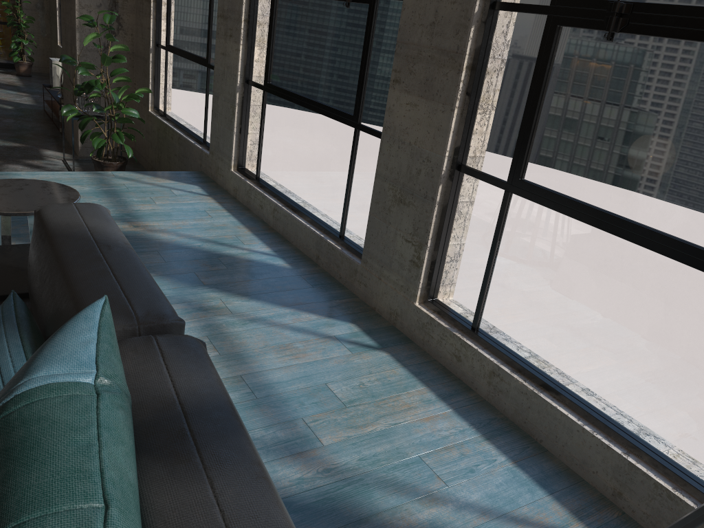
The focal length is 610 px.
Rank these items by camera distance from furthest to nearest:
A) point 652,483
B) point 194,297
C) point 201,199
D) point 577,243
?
point 201,199 > point 194,297 > point 577,243 > point 652,483

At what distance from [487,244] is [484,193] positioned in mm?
203

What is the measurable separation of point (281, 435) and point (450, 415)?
65 centimetres

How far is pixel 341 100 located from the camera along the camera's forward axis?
3.25 m

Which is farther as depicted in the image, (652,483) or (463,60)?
(463,60)

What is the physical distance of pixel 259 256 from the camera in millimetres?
3464

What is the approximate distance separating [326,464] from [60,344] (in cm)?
121

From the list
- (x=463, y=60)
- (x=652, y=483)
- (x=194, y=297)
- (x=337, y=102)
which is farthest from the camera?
(x=337, y=102)

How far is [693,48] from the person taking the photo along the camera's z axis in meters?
1.70

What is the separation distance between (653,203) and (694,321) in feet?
1.20

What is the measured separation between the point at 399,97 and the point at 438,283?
2.77 feet

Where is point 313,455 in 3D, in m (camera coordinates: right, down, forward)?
(-0.13, 0.62, 1.97)

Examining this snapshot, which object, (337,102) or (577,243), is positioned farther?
(337,102)

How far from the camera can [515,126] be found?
89.1 inches

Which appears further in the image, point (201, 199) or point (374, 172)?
point (201, 199)

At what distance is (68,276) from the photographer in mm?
1397

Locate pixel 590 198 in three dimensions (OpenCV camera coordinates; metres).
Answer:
(0.79, -0.22, 2.02)

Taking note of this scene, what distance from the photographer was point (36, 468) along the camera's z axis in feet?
2.33

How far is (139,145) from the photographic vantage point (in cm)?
657

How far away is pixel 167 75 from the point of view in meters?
5.78

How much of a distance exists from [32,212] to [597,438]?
216 centimetres

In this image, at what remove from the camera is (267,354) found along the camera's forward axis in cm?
250

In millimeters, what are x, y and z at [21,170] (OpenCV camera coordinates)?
(-3140, -892, 5796)
